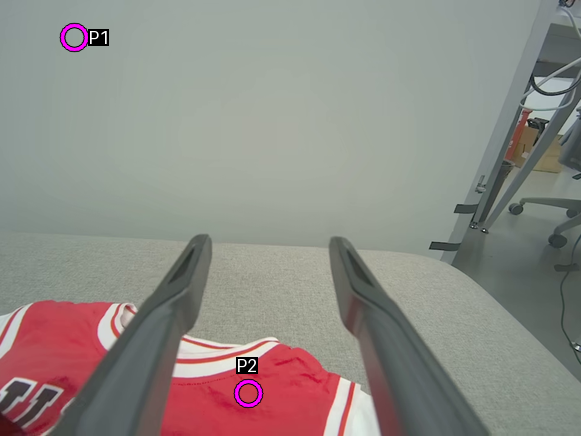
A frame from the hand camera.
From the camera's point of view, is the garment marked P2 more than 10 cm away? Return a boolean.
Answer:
true
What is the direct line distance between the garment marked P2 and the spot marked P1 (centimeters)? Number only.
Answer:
56.9
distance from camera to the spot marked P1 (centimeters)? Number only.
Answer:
43.3
